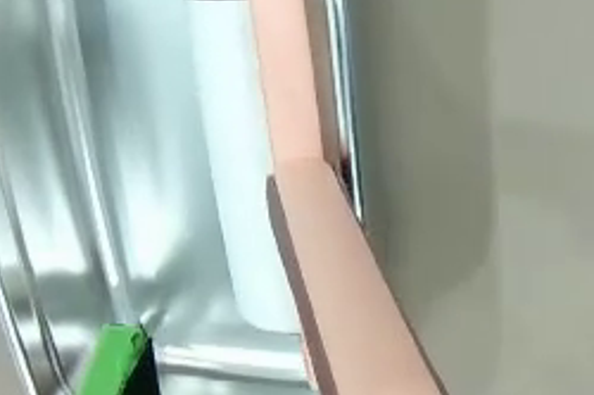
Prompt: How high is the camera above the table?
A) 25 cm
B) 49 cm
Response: A) 25 cm

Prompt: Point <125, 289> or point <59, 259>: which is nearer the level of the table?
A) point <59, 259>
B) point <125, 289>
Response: B) point <125, 289>

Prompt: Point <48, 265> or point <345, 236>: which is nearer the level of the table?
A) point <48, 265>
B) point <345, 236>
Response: A) point <48, 265>

